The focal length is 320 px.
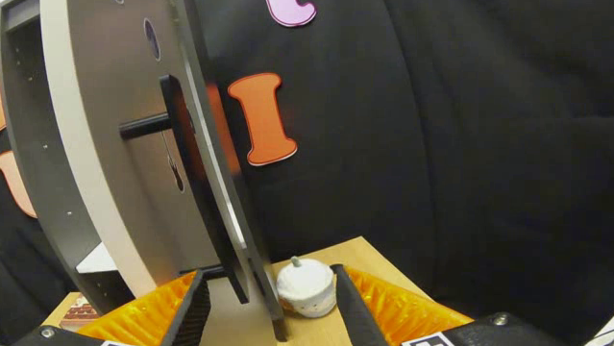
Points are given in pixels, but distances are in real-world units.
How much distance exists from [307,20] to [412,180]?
728mm

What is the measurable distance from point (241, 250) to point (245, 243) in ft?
0.051

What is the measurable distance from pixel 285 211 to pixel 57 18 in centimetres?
92.6

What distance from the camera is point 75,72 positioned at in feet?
0.286

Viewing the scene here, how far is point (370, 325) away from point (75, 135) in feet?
0.443

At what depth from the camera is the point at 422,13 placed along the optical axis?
0.893 m

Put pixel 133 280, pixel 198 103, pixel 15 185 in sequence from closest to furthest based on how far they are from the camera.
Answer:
pixel 133 280 → pixel 198 103 → pixel 15 185

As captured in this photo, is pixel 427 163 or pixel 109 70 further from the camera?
pixel 427 163

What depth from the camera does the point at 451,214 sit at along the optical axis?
109.6 centimetres

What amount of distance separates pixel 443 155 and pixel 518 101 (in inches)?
14.82

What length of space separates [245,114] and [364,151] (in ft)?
1.357

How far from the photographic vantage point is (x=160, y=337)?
0.084m

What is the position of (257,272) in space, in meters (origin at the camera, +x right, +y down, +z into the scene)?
(-0.082, 0.201, 0.511)

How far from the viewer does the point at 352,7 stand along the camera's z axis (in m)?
0.905

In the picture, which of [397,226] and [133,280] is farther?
[397,226]

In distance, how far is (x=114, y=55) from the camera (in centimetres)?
13.2

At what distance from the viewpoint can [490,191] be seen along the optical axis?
91.7cm

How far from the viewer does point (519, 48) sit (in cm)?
66.6

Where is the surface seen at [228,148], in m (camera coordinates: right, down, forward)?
(-0.135, -0.047, 0.514)

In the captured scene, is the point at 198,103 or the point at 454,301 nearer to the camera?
the point at 198,103

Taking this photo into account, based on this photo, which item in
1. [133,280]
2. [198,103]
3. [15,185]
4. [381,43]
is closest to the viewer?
[133,280]

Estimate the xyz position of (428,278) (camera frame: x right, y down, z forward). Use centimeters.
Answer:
(54.4, 53.8, 122.2)

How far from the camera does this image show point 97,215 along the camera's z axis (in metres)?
0.103
